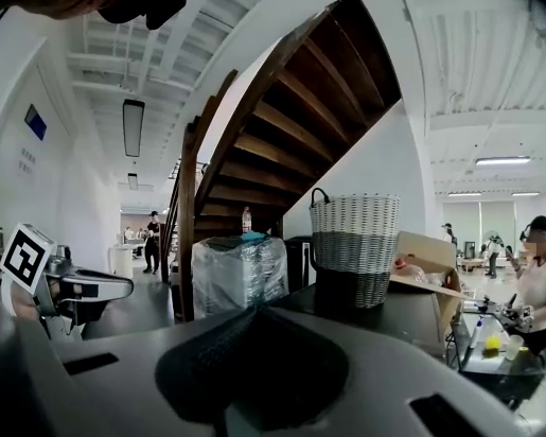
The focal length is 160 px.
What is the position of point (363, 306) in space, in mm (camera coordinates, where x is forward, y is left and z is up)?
(523, -351, -325)

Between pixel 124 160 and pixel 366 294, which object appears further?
pixel 124 160

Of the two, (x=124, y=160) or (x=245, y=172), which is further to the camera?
(x=124, y=160)

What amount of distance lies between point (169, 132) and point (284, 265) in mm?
2456

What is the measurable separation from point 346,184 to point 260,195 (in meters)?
1.024

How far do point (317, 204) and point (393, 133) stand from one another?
5.058ft

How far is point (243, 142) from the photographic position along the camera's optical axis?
3.959ft

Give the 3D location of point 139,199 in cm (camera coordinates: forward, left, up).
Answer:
(391.1, 399.8, 64.1)

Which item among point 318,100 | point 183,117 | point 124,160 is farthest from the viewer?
point 124,160

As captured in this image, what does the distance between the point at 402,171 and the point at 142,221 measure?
22.254ft

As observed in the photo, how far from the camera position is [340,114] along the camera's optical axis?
1.380m

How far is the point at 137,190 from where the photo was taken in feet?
11.760

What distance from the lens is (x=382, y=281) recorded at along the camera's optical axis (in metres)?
0.525

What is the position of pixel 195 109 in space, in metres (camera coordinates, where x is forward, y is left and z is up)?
(1.408, 0.779, 1.158)

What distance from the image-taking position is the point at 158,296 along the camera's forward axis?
2160 millimetres

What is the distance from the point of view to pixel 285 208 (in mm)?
2340

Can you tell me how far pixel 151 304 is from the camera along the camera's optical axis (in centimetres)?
181.2

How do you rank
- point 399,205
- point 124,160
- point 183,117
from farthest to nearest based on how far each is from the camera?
point 124,160, point 183,117, point 399,205

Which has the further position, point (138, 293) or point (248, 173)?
point (138, 293)

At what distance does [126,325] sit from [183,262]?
1.142 m

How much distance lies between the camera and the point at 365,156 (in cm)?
162.9

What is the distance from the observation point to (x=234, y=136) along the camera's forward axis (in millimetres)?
1084

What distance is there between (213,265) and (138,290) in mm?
2764
